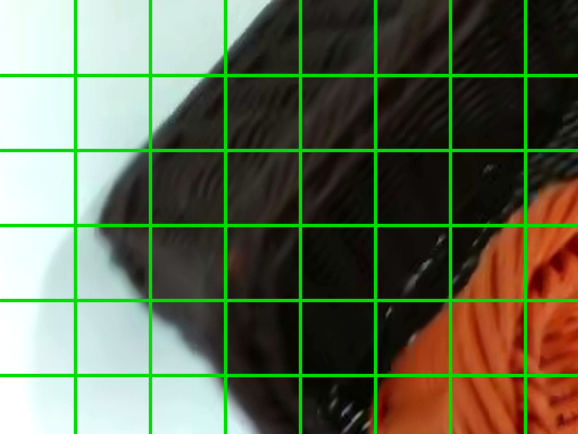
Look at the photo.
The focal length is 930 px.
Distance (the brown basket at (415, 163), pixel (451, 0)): 14.6 cm.
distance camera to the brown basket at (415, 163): 38.4 cm.
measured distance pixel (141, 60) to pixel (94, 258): 6.5 cm.
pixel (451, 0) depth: 24.2 cm.
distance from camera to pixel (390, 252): 38.8 cm.
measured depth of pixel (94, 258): 30.0 cm.
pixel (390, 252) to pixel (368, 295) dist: 2.0 cm.
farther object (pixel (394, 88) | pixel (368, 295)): Pixel (368, 295).
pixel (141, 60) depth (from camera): 29.7 cm.
